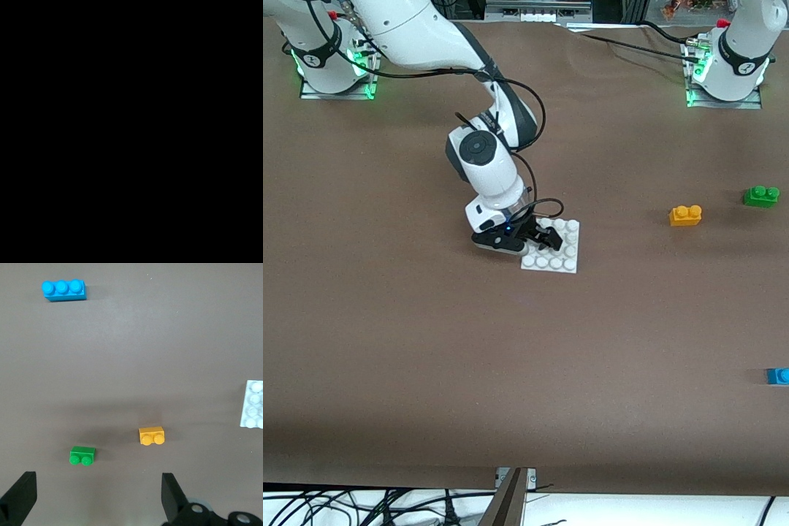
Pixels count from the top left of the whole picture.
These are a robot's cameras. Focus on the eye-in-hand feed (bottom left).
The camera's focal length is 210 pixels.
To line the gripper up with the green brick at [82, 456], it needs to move 7.2 centimetres left.
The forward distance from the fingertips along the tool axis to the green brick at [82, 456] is 38.4 centimetres.
